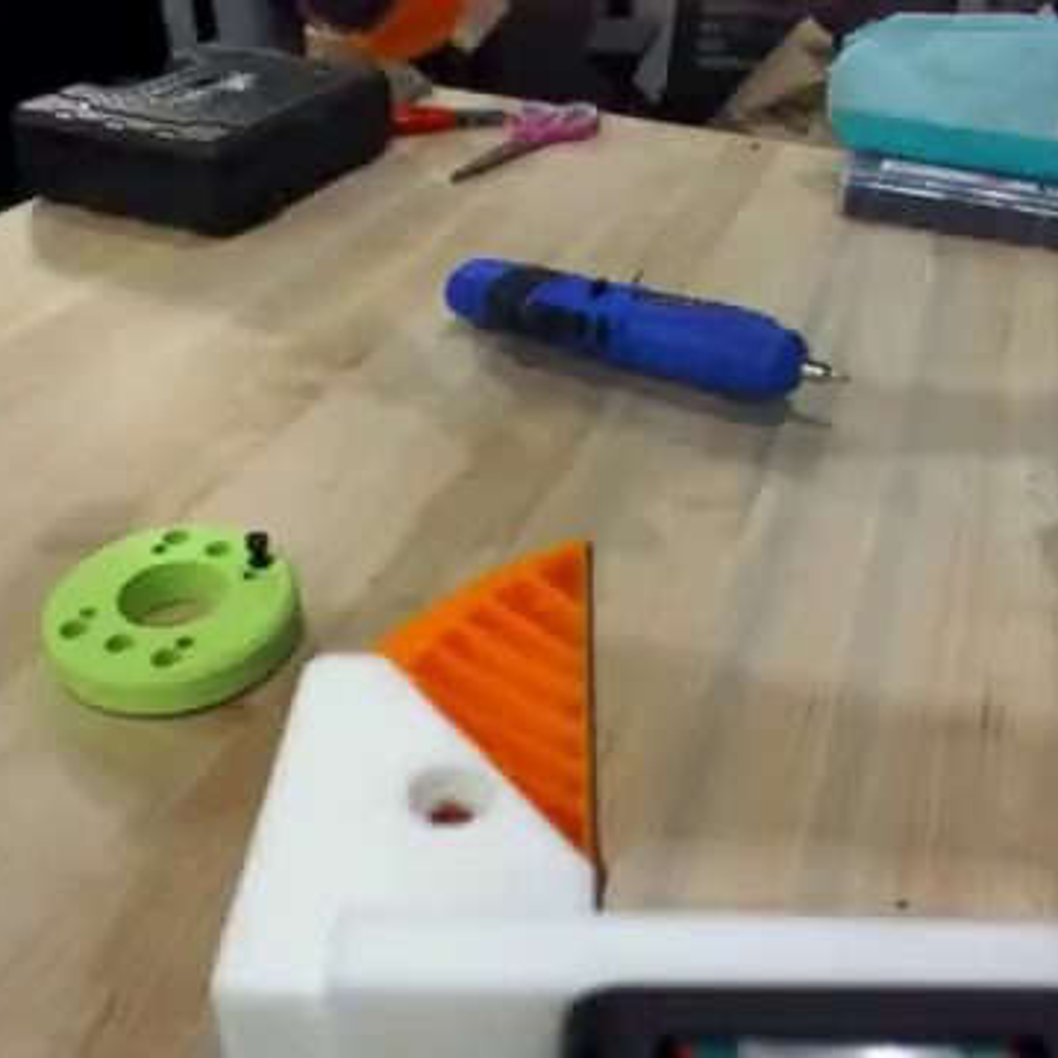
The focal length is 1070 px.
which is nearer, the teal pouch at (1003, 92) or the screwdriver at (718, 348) The screwdriver
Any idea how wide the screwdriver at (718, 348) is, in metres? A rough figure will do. About 0.04m
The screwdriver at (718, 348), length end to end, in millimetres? About 229mm
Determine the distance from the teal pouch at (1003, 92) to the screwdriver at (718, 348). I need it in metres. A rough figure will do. About 0.36m
